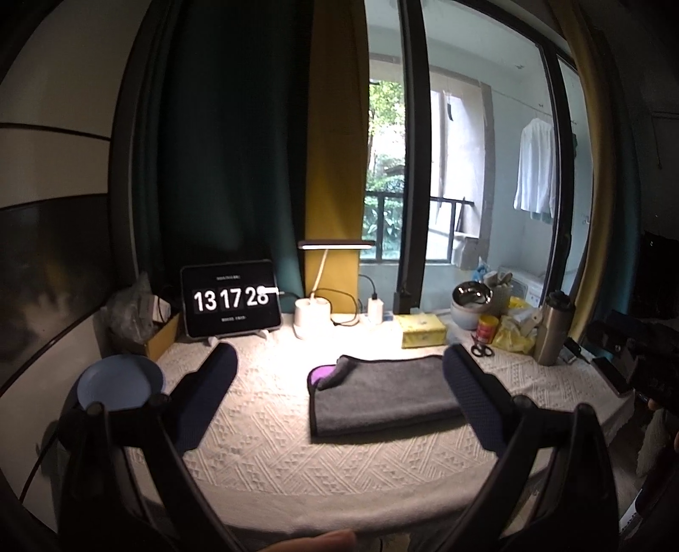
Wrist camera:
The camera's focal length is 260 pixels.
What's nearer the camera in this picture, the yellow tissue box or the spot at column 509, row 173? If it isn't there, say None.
The yellow tissue box.
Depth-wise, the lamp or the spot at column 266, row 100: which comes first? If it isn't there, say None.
The spot at column 266, row 100.
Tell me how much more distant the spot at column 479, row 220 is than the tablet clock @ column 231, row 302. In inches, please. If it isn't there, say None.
63.5 in.
